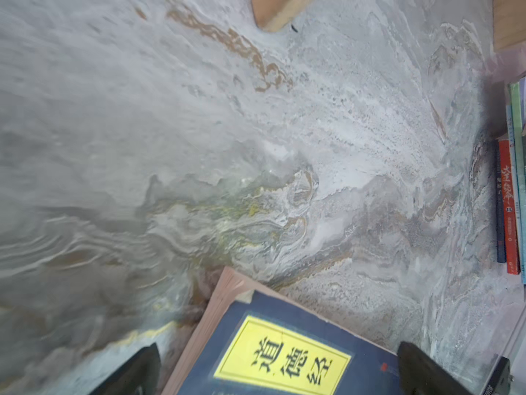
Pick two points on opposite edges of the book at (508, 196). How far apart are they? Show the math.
True size ≈ 20.4 cm
Edge pixels: (504, 133), (514, 274)
Size in pixels = sqrt((514 - 504)^2 + (274 - 133)^2) = 141 px
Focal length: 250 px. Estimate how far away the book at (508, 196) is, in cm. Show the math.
Depth = focal length * true size / size in pixels = 250 * 20.4 / 141 = 36.2 cm
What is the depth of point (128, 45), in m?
0.101
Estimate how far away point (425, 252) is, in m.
0.257
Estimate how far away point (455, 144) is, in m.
0.284
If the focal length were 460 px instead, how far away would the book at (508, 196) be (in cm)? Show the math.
Depth = focal length * true size / size in pixels = 460 * 20.4 / 141 = 66.6 cm
